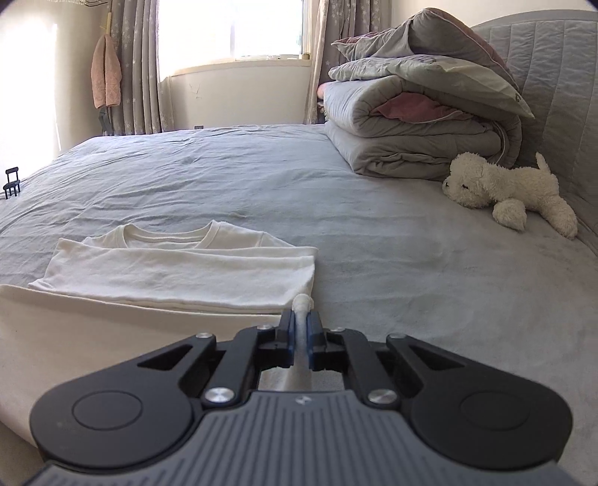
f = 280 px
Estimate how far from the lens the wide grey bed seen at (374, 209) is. 45.8 centimeters.
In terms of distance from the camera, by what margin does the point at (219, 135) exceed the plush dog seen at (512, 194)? 67.8 centimeters.
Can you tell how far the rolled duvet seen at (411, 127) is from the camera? 58.3 centimeters.
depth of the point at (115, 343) 20.3 centimeters.
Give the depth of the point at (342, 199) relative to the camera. 49.2 centimeters.
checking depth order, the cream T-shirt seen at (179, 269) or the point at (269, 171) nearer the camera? The cream T-shirt seen at (179, 269).
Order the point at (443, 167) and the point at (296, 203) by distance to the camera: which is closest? The point at (296, 203).
